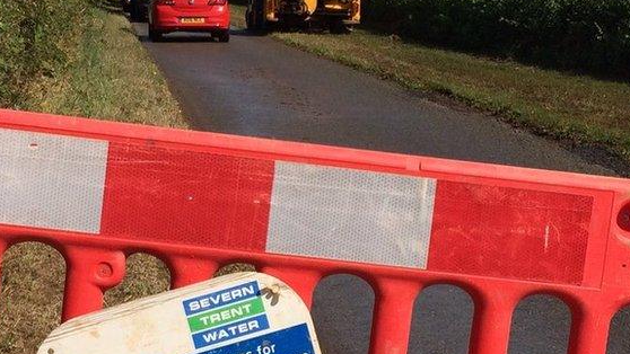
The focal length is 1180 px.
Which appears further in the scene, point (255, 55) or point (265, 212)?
point (255, 55)

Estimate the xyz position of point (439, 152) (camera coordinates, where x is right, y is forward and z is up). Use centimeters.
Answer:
(128, 1207, 25)

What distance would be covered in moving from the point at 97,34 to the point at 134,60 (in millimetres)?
2140

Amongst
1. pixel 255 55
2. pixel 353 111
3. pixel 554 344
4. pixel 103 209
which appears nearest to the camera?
pixel 103 209

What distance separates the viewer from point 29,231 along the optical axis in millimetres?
2798

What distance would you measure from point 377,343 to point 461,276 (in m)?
0.26

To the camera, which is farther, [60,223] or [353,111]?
[353,111]

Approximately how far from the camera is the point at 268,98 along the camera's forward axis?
16.6 meters

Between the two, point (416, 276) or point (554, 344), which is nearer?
point (416, 276)

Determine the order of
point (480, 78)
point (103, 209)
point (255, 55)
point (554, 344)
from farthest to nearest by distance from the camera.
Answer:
point (255, 55) → point (480, 78) → point (554, 344) → point (103, 209)

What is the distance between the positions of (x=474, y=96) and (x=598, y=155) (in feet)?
15.9

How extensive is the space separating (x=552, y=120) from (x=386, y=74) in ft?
22.5

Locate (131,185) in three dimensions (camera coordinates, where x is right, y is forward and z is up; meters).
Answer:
(-0.43, 2.78, -0.02)

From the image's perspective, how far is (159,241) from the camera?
280cm

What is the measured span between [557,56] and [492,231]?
23.0m

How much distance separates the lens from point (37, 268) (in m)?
6.14

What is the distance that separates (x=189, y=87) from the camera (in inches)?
703

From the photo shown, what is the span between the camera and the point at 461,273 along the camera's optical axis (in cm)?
285

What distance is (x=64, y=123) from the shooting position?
2776 millimetres

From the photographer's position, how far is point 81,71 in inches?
554

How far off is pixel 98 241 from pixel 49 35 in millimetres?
9882

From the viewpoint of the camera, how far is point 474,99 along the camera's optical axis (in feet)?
52.8

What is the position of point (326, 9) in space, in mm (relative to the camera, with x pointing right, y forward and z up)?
(303, 30063, 4249)
